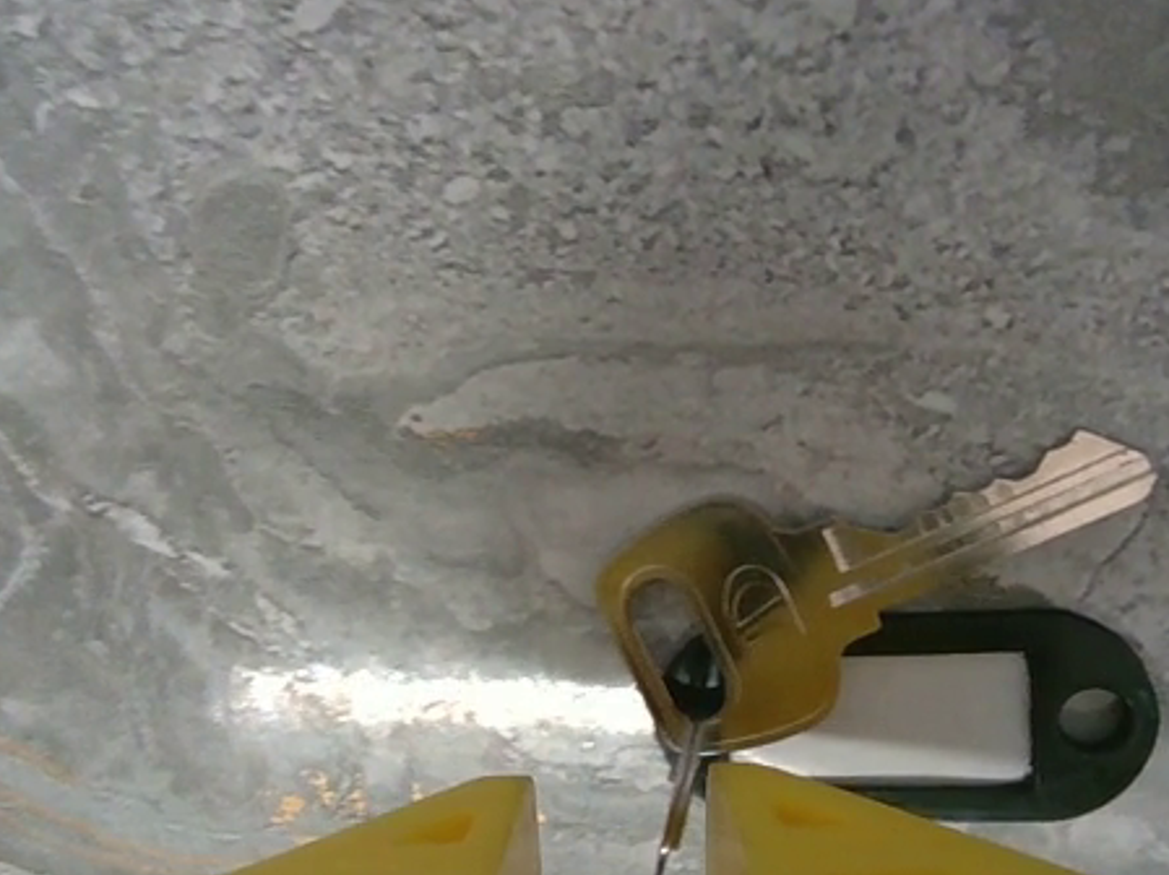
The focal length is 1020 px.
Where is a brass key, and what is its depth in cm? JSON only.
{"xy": [777, 595], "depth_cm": 9.9}
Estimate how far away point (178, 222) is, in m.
0.100
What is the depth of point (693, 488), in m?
0.100
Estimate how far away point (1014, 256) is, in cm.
8.9
